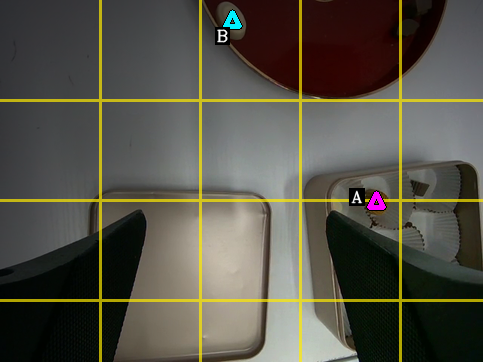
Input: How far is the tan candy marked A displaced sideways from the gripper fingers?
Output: 0.161 meters to the right.
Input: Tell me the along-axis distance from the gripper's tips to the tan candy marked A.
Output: Around 0.119 meters to go.
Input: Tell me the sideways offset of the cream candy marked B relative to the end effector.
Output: About 0.005 meters to the left.
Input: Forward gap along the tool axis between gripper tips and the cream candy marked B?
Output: 0.237 meters forward.
